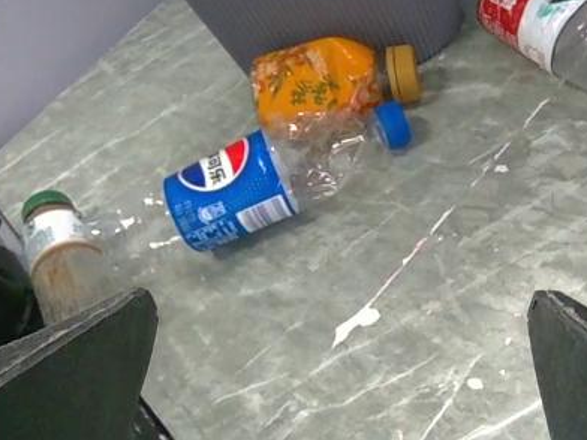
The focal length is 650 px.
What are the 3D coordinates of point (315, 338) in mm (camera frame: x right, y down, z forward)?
(14, 72, 392)

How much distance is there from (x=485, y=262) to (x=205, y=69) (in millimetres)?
371

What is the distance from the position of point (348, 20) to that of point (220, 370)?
0.828ft

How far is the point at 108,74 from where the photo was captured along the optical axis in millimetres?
722

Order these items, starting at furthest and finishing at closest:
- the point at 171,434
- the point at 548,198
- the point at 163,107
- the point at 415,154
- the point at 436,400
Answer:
the point at 163,107 > the point at 415,154 > the point at 171,434 > the point at 548,198 > the point at 436,400

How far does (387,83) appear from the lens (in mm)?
452

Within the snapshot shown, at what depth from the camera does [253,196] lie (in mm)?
433

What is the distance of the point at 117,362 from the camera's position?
0.13 meters

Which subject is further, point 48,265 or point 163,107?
point 163,107

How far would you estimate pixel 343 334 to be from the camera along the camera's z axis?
15.09 inches

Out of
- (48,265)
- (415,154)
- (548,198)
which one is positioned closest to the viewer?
(548,198)

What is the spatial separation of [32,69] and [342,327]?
52.0 cm

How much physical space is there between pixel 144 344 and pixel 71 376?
0.04 meters

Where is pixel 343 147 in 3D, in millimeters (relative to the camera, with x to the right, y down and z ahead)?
(35, -49, 442)

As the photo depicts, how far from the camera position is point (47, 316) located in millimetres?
450

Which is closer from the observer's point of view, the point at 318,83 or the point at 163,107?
the point at 318,83

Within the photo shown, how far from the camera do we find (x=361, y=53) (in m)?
0.45

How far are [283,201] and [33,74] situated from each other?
0.44 meters

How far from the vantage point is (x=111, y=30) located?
2.510 ft

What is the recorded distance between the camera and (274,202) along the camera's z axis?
434mm

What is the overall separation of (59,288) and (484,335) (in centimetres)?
28.2

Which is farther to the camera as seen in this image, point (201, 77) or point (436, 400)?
point (201, 77)

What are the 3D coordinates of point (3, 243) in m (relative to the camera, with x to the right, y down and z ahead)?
(-0.253, 0.021, 0.602)
